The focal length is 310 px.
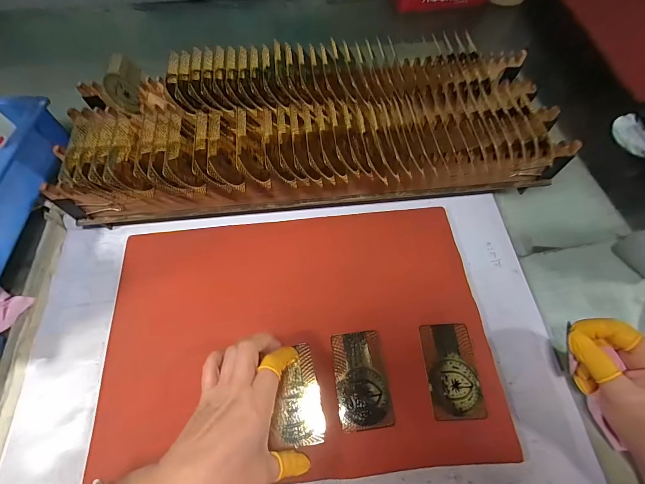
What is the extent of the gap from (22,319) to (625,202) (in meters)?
0.728

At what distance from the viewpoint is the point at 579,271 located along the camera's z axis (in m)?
0.359

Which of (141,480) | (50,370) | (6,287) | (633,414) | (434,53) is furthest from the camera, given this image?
(434,53)

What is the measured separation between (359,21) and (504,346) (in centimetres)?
67.8

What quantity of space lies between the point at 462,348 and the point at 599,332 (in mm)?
112

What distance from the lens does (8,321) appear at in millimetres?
346

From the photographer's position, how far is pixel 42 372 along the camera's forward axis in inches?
12.50

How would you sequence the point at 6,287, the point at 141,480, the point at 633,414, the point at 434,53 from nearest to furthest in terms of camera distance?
1. the point at 141,480
2. the point at 633,414
3. the point at 6,287
4. the point at 434,53

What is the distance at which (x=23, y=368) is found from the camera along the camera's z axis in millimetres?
320

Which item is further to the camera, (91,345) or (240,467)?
(91,345)

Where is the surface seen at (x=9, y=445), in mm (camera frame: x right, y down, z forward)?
(-295, 192, 292)

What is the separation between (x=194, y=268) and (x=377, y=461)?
0.925ft

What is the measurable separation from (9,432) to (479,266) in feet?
1.669

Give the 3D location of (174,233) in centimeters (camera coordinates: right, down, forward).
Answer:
(-18.4, -1.0, 38.7)

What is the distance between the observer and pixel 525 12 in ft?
2.055

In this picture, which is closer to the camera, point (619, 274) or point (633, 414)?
point (633, 414)

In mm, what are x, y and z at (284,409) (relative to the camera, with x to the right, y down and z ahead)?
(-35, 157, 291)

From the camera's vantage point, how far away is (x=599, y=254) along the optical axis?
373 mm

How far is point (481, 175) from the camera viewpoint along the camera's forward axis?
1.168 feet

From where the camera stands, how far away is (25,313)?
1.139 ft

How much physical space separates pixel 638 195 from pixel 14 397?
730mm

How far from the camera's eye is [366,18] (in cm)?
65.9

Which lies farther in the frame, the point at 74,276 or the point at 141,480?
the point at 74,276
